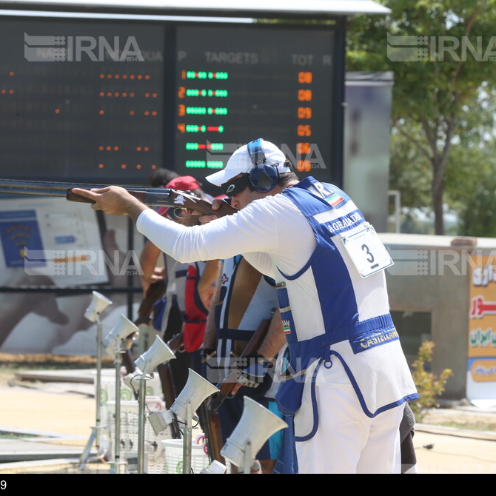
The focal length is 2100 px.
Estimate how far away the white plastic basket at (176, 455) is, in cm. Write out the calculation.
Edges: (163, 455), (208, 456)
Physical span ≈ 25.2 cm
Apparent span = √((208 − 163)² + (456 − 455)²) = 45 px
Distance from the camera = focal length × physical span / apparent span = 2100 × 25.2 / 45 = 1176.0 cm
